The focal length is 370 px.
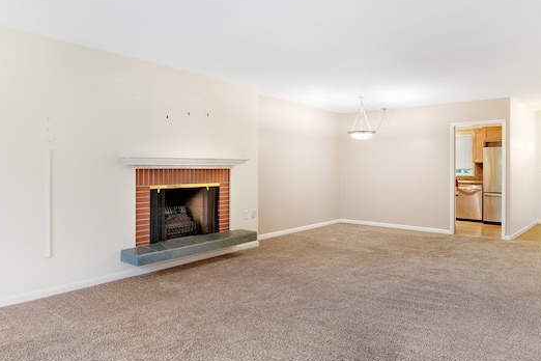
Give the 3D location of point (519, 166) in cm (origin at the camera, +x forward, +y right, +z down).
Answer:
(634, 441, -25)

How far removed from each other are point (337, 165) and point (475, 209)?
324 cm

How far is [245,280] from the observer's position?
12.9 ft

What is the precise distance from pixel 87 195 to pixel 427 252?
4.32 meters

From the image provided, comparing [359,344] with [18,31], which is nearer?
[359,344]

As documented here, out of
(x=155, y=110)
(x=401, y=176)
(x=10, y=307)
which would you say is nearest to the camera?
(x=10, y=307)

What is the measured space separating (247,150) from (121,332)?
323cm

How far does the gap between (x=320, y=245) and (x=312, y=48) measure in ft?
10.1

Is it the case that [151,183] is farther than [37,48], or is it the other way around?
[151,183]

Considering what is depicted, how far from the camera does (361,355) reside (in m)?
2.35

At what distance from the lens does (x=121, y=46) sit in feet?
12.3

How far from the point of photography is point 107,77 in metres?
3.95

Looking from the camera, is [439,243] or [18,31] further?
[439,243]

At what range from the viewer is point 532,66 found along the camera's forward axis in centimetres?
415

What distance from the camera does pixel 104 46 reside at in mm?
3757

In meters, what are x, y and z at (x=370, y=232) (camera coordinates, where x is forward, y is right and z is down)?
(6.65, 1.81, 0.94)

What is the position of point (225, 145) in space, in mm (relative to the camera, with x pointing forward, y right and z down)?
(5182, -620, -485)

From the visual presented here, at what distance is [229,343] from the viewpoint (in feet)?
8.32

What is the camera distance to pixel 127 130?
4.13 metres

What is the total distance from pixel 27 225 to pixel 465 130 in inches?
333

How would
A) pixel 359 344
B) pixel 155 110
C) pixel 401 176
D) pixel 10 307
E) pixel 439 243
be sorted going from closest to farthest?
pixel 359 344 < pixel 10 307 < pixel 155 110 < pixel 439 243 < pixel 401 176

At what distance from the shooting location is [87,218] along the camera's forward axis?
3.83 m

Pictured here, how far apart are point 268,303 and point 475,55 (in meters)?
3.26
